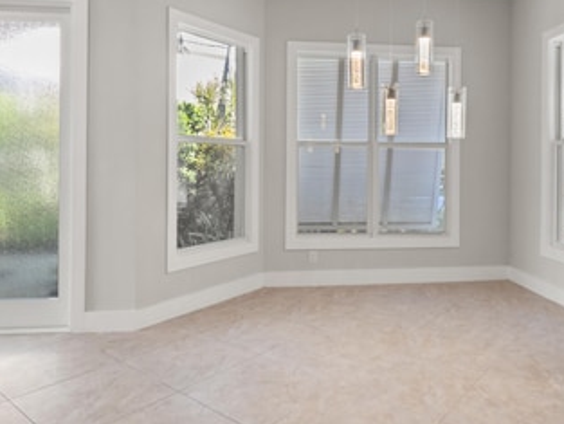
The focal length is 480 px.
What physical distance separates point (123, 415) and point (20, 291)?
174 centimetres

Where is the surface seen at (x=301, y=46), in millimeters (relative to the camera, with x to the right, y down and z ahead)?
(211, -1671, 4628)

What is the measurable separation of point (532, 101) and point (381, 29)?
166 cm

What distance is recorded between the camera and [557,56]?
4.13m

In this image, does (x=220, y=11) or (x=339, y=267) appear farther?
(x=339, y=267)

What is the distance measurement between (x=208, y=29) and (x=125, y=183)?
4.96ft

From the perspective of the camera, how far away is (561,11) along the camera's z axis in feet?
12.8

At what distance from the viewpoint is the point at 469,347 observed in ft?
10.7

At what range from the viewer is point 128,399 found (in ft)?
8.78

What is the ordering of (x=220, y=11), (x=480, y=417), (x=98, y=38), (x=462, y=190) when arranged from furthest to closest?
(x=462, y=190) → (x=220, y=11) → (x=98, y=38) → (x=480, y=417)

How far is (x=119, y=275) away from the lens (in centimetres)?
367

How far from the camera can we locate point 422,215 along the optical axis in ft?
16.4

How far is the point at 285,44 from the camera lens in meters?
4.63

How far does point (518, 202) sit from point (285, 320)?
273cm

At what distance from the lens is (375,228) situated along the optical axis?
493 centimetres

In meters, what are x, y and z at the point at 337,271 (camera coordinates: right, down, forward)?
(0.59, 0.58, 4.91)

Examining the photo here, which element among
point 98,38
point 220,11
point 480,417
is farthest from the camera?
point 220,11

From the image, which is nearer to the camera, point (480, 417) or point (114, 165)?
point (480, 417)

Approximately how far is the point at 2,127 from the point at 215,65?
5.76 ft

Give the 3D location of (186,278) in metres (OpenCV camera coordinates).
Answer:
(-0.77, 0.53, 4.10)

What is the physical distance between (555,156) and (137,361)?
153 inches

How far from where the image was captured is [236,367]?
9.97 feet

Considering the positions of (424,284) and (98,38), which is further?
(424,284)
